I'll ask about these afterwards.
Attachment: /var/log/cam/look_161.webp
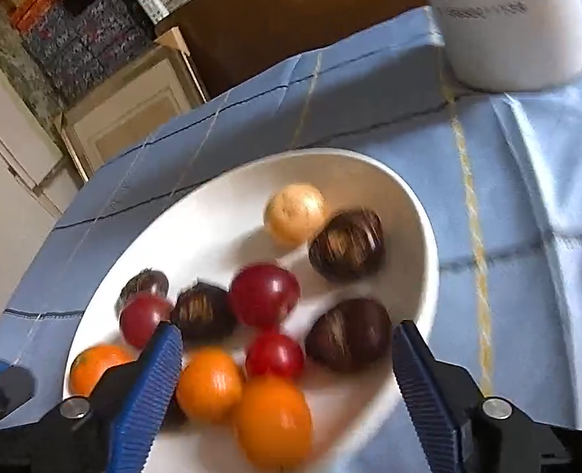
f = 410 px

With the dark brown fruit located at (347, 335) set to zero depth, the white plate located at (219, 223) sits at 0.15 meters.
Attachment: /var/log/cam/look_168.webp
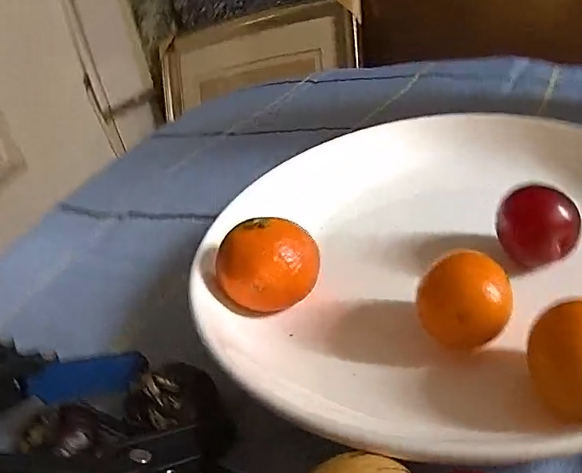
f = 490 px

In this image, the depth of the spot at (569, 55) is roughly 0.94 meters.
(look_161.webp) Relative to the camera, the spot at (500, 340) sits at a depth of 0.17 meters.
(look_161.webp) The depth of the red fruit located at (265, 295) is 0.22 meters.
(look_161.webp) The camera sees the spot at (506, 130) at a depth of 0.25 meters.
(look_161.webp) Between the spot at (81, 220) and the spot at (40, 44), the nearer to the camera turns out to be the spot at (81, 220).
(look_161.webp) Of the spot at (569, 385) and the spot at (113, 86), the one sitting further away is the spot at (113, 86).
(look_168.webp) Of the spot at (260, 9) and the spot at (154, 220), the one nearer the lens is the spot at (154, 220).
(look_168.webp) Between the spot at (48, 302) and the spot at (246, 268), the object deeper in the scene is the spot at (48, 302).
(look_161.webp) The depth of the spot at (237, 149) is 0.45 meters.
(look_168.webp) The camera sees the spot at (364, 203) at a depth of 0.29 meters.
